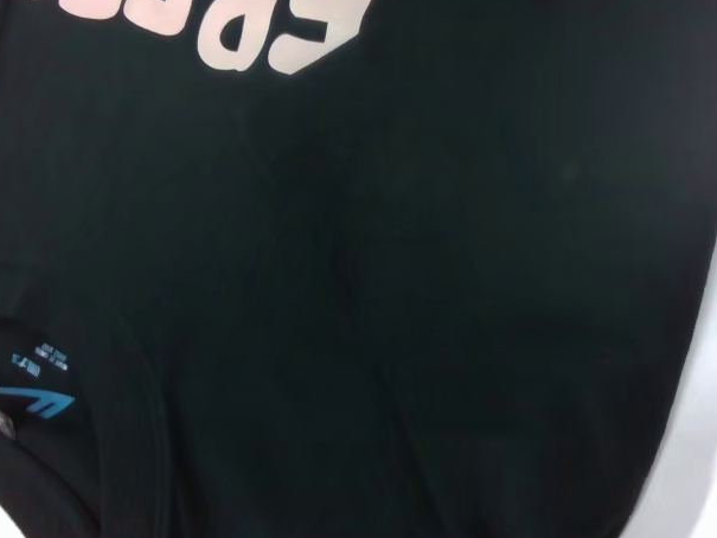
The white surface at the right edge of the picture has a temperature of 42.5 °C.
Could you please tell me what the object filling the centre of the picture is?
It is a dark piece of clothing that looks like a shirt.
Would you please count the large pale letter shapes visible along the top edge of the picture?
There are four large pale letter shapes partly visible along the top edge.
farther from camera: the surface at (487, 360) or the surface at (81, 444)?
The surface at (81, 444)
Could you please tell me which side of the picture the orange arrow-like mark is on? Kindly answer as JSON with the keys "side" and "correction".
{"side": "left", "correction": "The arrow-like mark is blue, not orange."}
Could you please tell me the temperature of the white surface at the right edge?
The white surface at the right edge has a temperature of 42.5 °C.
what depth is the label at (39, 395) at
27.9 centimetres
